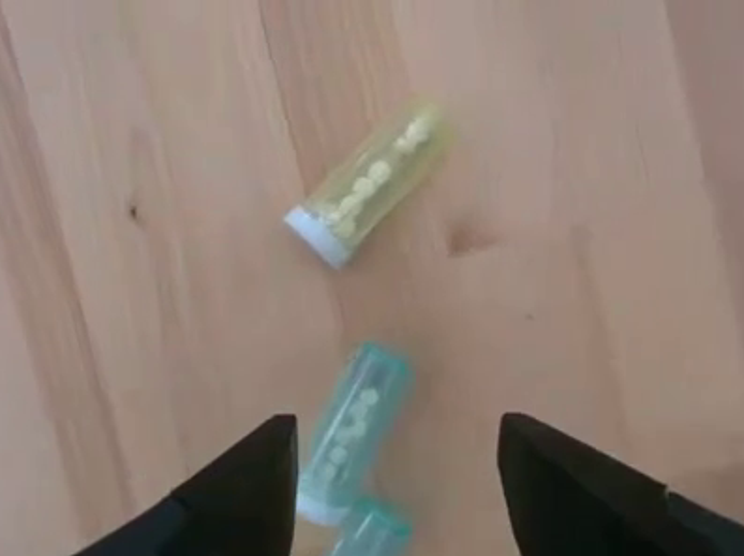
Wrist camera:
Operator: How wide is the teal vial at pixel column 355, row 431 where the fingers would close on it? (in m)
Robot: 0.025
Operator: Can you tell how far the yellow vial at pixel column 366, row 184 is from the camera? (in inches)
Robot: 8.8
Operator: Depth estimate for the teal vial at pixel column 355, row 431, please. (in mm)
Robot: 230
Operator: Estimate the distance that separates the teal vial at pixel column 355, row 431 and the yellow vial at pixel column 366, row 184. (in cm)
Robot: 9.2
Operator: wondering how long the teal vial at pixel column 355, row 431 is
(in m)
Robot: 0.072
